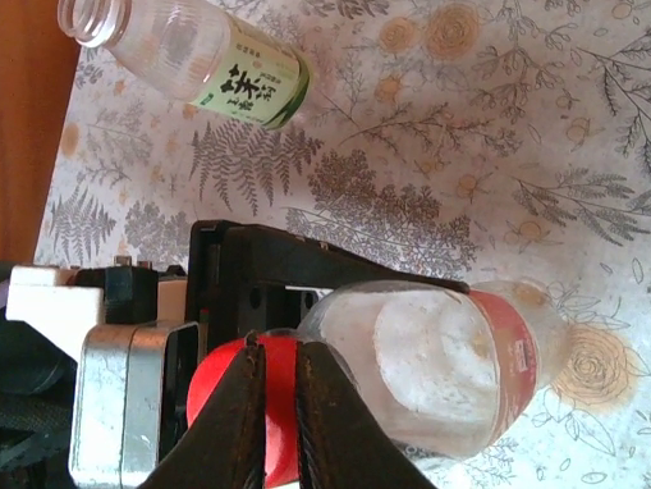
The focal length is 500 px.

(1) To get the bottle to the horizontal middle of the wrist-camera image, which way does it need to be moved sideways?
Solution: right
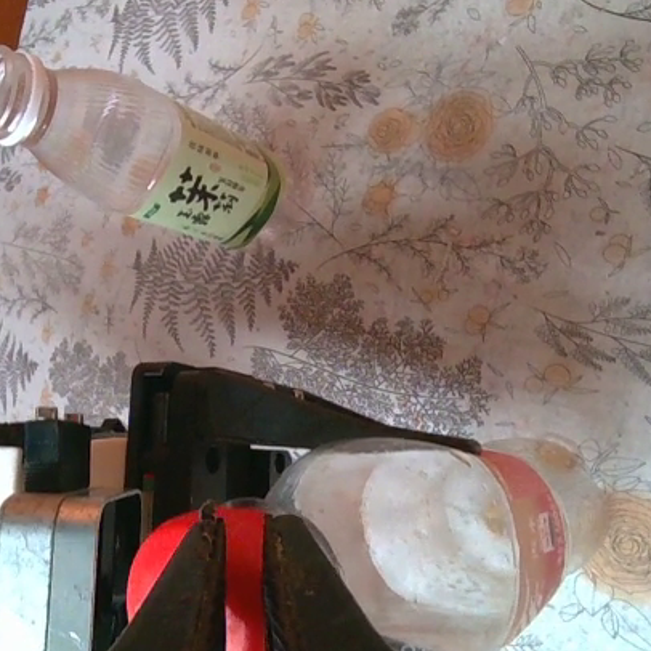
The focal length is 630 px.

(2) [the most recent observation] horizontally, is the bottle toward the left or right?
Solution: left
